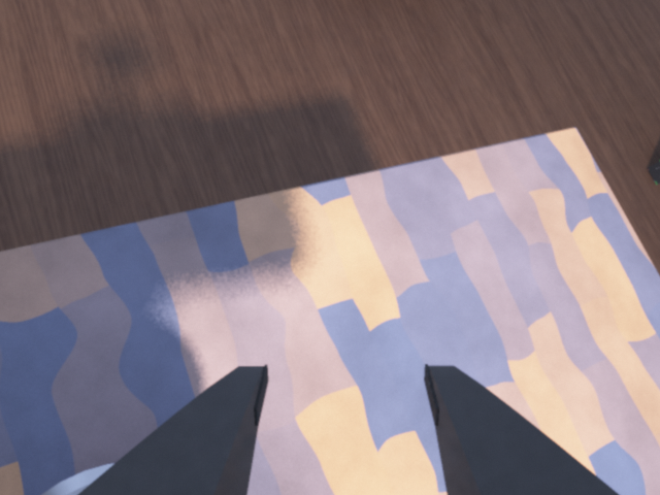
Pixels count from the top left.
Q1. Guess how far the spot at pixel (401, 487) is from the lens.
A1. Somewhere near 0.29 m.

Q2. whether the spot at pixel (510, 211) is farther from the viewer than the spot at pixel (217, 340)
A2. Yes

Q3. How far away does the spot at pixel (201, 9) sit from the point where this was shot?
A3. Its depth is about 1.40 m.

Q4. The spot at pixel (602, 37) is how far from the camera?
A4. Maybe 1.89 m.

Q5. How distant is the spot at pixel (201, 9) from the spot at pixel (510, 211)?
A5. Best guess: 1.26 m.

Q6. Say which is nearer to the lens: the spot at pixel (132, 93) or the spot at pixel (659, 20).
A6. The spot at pixel (132, 93) is closest.

